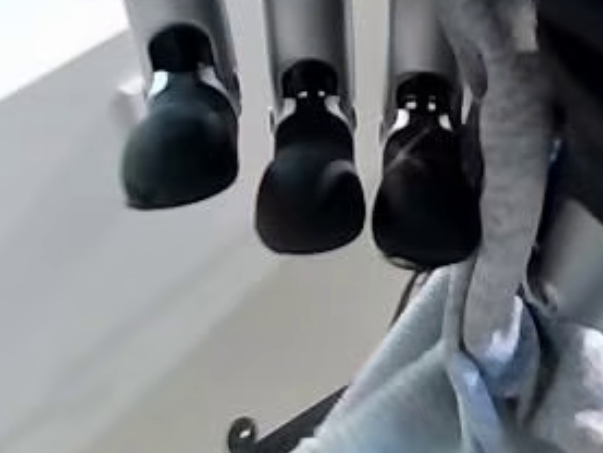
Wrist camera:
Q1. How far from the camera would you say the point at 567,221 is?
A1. 9.1 cm

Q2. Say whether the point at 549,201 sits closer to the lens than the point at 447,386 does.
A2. Yep

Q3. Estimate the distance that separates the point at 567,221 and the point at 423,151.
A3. 3.0 cm

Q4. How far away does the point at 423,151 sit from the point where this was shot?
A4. 11.4 cm

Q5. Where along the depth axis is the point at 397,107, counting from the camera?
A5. 12.7 cm

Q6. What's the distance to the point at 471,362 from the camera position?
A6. 11.6 cm

